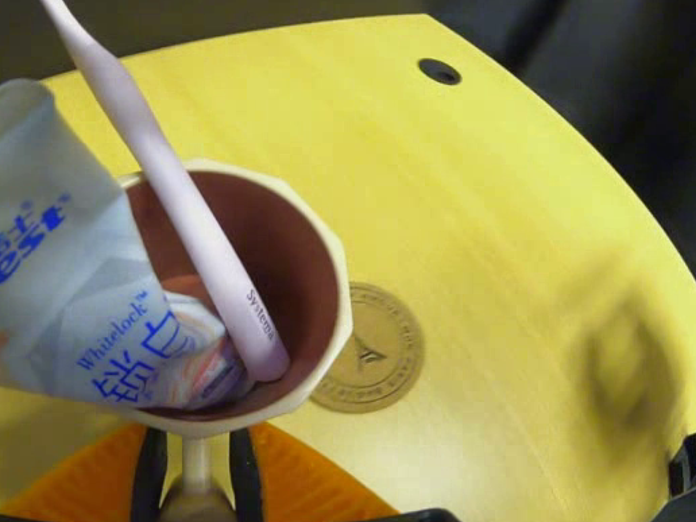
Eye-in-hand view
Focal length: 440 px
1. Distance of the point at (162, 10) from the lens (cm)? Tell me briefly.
The camera is 27.1 centimeters from the point at (162, 10).
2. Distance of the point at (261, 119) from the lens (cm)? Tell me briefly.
The camera is 32.9 centimeters from the point at (261, 119).
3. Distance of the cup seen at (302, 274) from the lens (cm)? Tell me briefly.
The camera is 12.2 centimeters from the cup seen at (302, 274).
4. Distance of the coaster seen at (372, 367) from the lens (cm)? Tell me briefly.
The camera is 25.8 centimeters from the coaster seen at (372, 367).
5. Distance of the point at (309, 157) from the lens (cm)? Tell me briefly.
The camera is 32.4 centimeters from the point at (309, 157).
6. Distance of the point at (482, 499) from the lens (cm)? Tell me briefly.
The camera is 23.7 centimeters from the point at (482, 499).
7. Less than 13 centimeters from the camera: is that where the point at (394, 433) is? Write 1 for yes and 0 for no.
0
